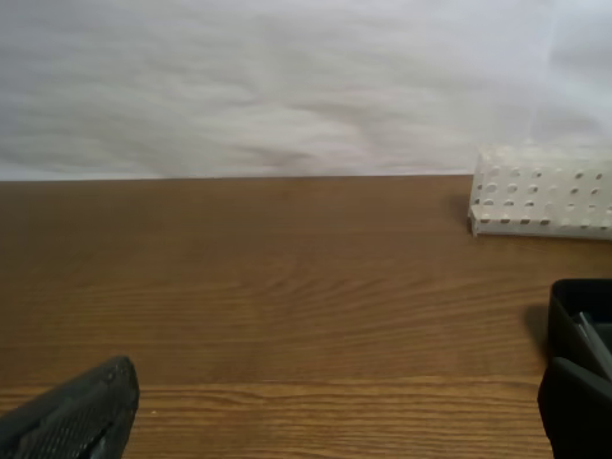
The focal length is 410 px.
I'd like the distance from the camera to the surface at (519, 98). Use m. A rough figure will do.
Maybe 0.56 metres.
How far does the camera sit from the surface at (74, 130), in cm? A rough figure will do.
Approximately 63 centimetres.
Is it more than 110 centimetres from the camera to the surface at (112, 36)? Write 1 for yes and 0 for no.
0
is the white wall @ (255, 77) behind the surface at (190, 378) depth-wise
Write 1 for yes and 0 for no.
1
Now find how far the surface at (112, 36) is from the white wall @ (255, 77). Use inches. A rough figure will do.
My estimate is 8 inches.
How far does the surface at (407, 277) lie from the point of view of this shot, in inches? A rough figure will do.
It's roughly 16 inches from the lens.
